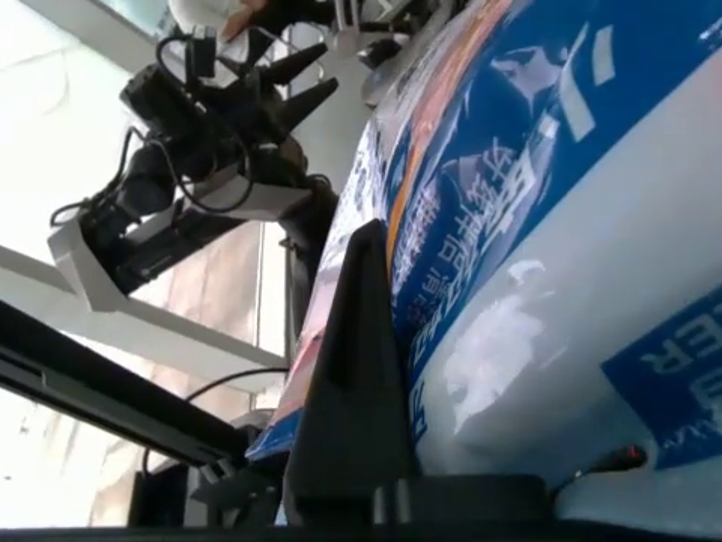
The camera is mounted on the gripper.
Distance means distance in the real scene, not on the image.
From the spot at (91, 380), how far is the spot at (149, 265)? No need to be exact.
Roughly 334 mm.
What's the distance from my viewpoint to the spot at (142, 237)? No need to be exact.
Roughly 587 mm.
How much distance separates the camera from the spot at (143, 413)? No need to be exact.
Roughly 334 mm.
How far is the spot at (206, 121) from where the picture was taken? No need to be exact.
Roughly 510 mm.
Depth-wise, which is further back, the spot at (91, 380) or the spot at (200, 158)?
The spot at (200, 158).
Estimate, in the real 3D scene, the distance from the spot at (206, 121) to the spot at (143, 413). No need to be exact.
Roughly 310 mm.
